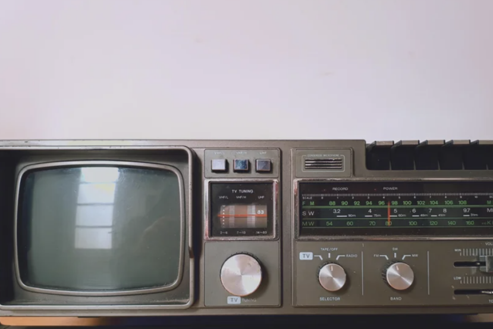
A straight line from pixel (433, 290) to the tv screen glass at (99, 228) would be 22 centimetres long.
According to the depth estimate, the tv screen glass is 24 centimetres from the camera.
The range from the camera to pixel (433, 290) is 24 centimetres.
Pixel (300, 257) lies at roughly 24 centimetres from the camera.
